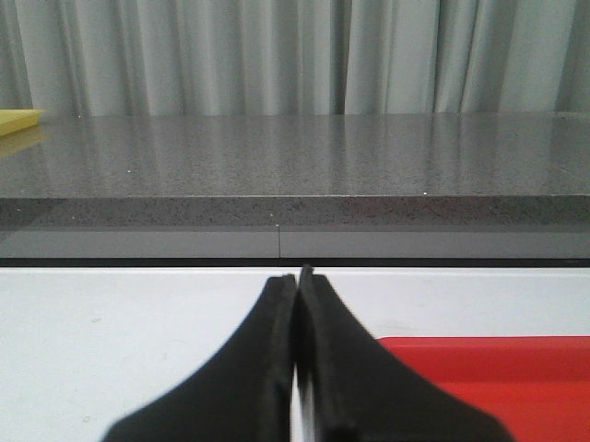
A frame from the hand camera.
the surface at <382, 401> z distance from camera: 2.6 in
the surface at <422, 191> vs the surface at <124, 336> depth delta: 4.0 in
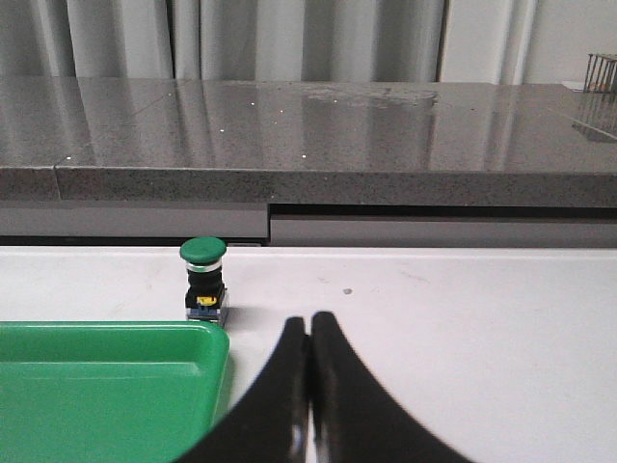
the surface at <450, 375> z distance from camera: 14.8 in
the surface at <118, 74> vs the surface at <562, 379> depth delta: 28.8 in
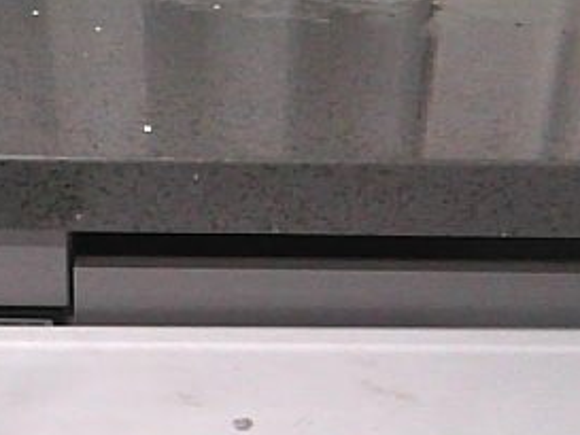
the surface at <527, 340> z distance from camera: 22.6 in
